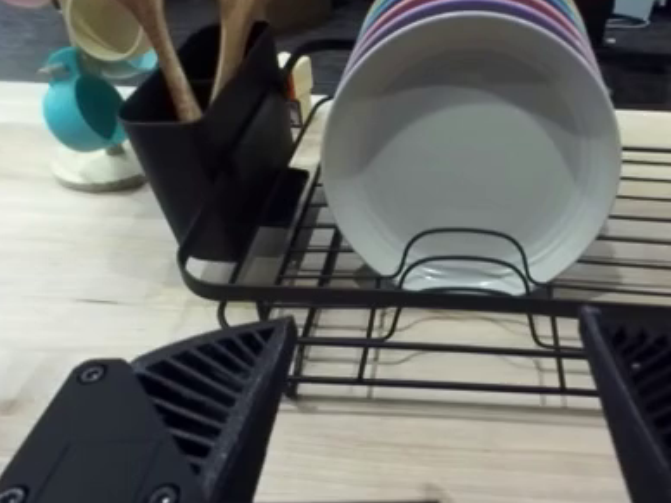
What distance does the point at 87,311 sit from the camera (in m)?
0.429

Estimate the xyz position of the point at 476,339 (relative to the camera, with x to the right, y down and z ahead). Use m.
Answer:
(0.086, 0.054, 0.380)

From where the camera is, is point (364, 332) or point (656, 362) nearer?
point (656, 362)

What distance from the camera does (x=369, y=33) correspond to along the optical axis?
15.34 inches

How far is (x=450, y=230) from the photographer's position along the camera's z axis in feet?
1.285

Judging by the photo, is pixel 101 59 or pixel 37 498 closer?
pixel 37 498

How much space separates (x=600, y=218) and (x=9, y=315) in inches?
14.74

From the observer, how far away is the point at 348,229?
393 mm

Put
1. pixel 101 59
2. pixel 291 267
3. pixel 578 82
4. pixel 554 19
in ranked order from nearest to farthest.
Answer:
pixel 578 82 → pixel 554 19 → pixel 291 267 → pixel 101 59

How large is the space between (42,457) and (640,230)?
42.8cm

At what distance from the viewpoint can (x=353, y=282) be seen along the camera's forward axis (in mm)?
428

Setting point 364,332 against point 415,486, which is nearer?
point 415,486

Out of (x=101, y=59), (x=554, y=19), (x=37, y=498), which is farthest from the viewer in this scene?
(x=101, y=59)

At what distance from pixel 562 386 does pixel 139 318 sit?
10.38 inches

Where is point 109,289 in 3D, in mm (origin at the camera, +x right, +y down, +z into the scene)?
(-147, 26, 446)

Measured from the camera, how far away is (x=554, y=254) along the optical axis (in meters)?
0.380

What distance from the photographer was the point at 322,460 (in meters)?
0.326

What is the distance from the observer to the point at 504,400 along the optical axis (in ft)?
1.121

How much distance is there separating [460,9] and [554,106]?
7.6cm

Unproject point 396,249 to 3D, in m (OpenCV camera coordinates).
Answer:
(0.040, -0.001, 0.404)

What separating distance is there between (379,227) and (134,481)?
0.293 m

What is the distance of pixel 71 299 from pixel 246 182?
142 mm

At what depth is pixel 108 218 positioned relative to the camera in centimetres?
51.1
